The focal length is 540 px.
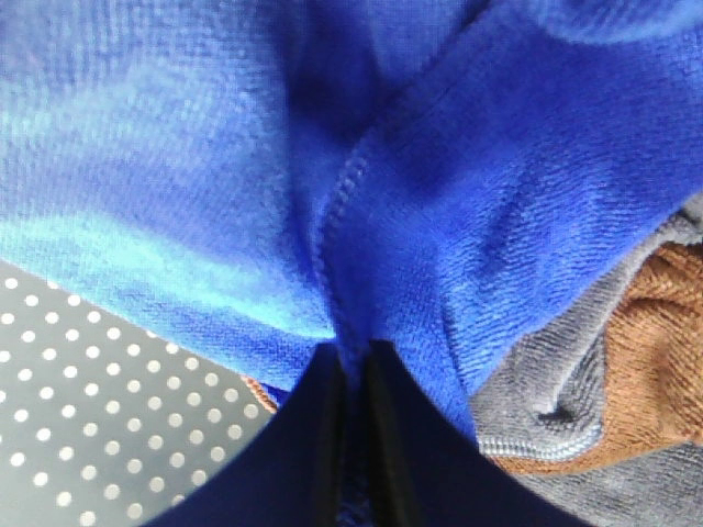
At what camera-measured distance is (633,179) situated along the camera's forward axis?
4.87 inches

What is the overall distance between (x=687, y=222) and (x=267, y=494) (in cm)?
11.8

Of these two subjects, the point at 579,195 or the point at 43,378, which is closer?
the point at 579,195

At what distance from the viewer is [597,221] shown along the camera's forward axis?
127 millimetres

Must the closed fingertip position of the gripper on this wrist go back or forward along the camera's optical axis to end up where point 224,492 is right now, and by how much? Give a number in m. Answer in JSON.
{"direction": "back", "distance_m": 0.055}

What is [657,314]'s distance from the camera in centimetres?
13.9

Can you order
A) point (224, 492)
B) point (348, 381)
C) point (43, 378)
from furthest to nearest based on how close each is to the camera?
point (43, 378) > point (348, 381) > point (224, 492)

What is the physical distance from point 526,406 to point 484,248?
57mm

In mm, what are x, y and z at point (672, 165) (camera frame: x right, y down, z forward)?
(71, -16, 121)

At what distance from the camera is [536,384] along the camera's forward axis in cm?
15.4

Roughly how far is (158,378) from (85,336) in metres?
0.032

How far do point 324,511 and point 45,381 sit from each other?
17.2 centimetres

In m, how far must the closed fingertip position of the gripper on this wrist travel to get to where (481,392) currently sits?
0.062

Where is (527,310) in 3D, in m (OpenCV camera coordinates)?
(0.043, 0.017, 0.133)

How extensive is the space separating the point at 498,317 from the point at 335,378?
5.2cm

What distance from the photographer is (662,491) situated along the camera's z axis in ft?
0.507

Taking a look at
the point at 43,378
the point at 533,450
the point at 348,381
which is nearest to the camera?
the point at 348,381

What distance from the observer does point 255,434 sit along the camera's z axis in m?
0.209

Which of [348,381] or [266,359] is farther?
[266,359]

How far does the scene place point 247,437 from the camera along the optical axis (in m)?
0.208

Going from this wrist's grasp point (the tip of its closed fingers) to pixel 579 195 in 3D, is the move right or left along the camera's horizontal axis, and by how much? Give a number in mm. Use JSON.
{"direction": "right", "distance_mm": 53}

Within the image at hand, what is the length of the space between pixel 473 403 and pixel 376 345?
2.71 inches

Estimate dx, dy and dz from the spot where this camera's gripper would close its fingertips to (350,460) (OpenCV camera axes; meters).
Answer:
(0.000, 0.011, -0.016)

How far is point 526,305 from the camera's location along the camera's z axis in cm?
13.2

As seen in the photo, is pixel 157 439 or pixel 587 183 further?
pixel 157 439

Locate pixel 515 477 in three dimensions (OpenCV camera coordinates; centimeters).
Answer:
(5.4, 7.7, 17.8)

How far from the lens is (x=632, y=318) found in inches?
5.59
